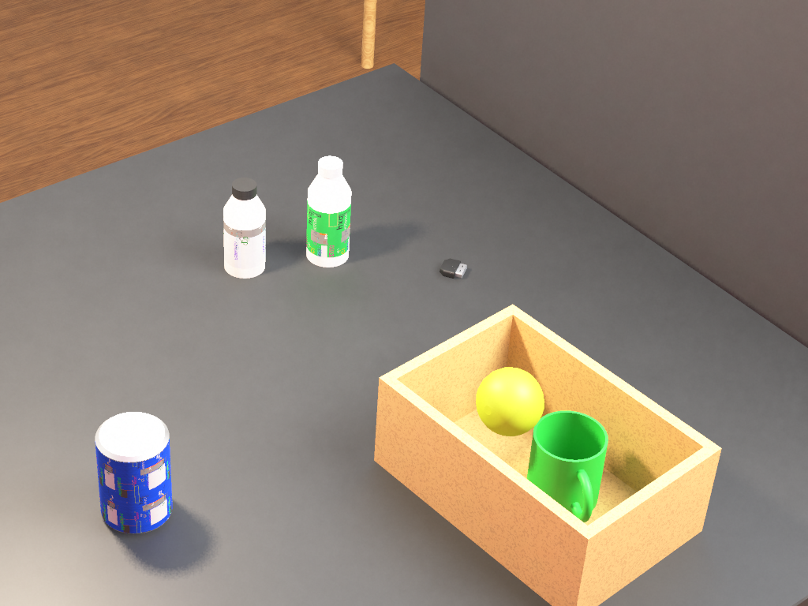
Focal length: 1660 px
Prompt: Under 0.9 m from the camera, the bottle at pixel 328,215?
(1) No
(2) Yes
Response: 1

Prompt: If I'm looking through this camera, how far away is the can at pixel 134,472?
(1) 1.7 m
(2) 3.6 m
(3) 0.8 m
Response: 1

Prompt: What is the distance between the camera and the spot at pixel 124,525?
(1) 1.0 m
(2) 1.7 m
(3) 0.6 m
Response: 2

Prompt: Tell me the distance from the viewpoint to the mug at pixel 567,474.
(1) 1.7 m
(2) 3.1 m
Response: 1

